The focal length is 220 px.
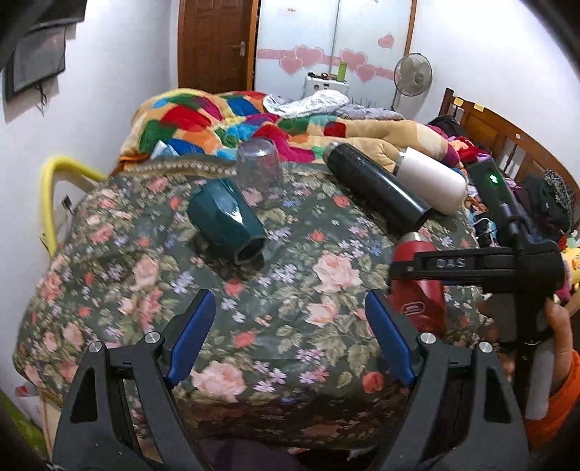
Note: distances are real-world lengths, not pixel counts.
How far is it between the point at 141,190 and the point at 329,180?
0.457m

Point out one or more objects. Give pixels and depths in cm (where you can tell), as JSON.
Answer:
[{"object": "clear glass", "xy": [259, 168]}, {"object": "teal faceted cup", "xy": [226, 224], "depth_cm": 21.9}, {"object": "red cup", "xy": [417, 286], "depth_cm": 17.3}, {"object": "black flask", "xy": [377, 187], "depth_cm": 29.5}, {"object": "cream flask", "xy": [431, 179], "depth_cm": 31.1}, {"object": "cloth", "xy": [253, 290], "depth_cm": 22.9}]

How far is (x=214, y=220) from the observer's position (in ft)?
0.725

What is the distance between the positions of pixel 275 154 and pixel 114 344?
34.3 centimetres

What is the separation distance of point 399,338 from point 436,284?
129 millimetres

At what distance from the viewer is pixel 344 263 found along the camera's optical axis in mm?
259

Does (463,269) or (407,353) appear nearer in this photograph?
(407,353)

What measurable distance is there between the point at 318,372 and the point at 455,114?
1803mm

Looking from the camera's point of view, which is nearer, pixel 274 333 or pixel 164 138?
pixel 274 333

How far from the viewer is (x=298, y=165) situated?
0.557 m

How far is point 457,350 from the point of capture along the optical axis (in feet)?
0.200

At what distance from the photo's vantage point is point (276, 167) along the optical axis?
30.4cm

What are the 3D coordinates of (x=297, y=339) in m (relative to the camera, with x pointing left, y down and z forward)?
(-0.006, 0.100, 0.194)

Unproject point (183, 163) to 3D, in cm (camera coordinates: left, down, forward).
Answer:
(26.2, -17.3, 48.4)

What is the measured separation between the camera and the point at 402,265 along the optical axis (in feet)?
0.598

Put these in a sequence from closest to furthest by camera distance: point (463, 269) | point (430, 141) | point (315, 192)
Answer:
point (463, 269), point (315, 192), point (430, 141)

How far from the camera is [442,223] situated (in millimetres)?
331

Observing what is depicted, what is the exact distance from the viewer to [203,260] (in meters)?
0.248
